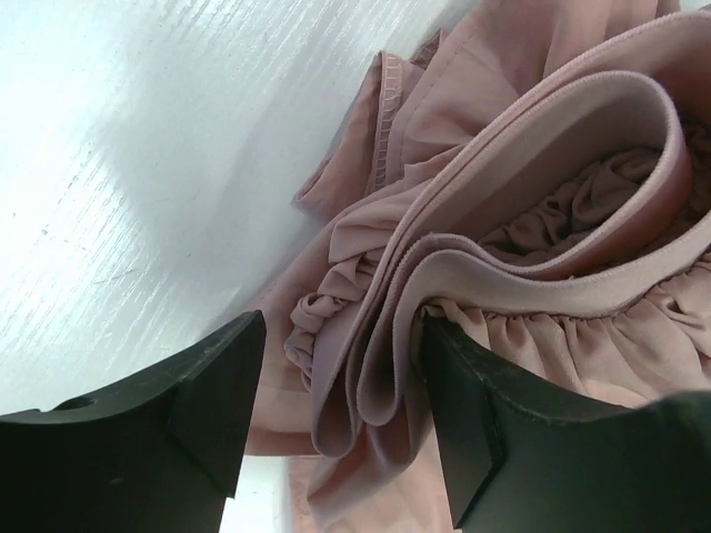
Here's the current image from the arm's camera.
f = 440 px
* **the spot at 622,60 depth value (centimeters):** 10.6
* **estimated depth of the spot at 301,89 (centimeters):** 13.5
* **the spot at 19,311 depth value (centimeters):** 13.1
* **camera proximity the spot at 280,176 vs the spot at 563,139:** spot at 563,139
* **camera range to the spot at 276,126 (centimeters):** 13.6
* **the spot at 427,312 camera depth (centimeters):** 13.1
